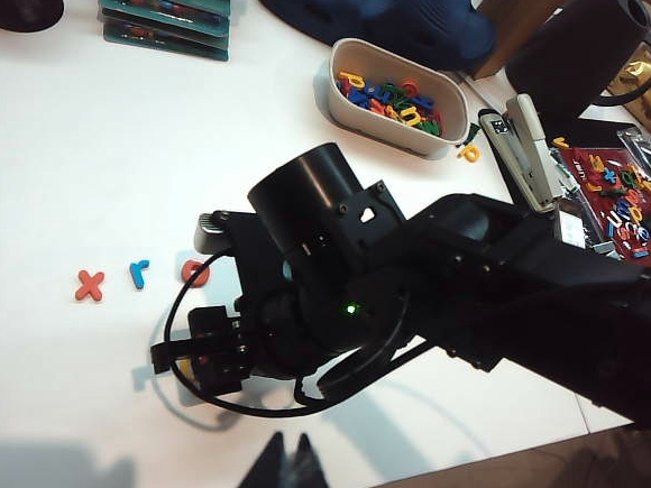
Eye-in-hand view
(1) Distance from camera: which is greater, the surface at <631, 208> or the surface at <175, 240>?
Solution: surface at <631, 208>
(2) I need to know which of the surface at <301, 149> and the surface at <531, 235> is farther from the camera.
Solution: surface at <301, 149>
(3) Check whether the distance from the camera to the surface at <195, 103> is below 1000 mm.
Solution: Yes
